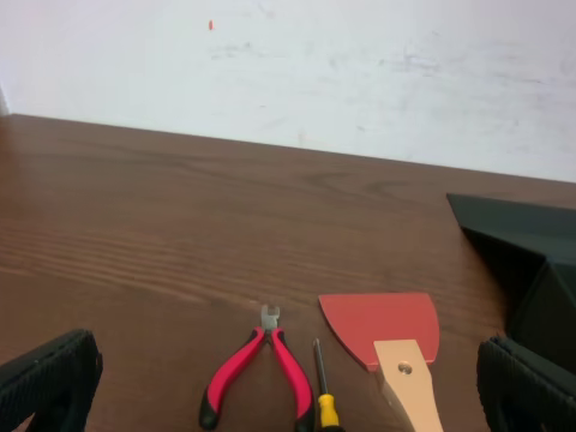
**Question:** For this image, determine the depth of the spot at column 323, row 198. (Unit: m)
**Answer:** 0.496

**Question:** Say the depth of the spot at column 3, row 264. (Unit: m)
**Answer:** 0.358

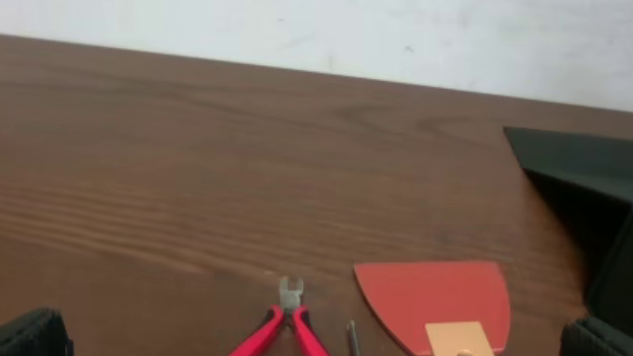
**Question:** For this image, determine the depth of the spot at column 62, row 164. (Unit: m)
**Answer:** 0.429

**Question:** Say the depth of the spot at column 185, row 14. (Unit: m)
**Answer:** 0.616

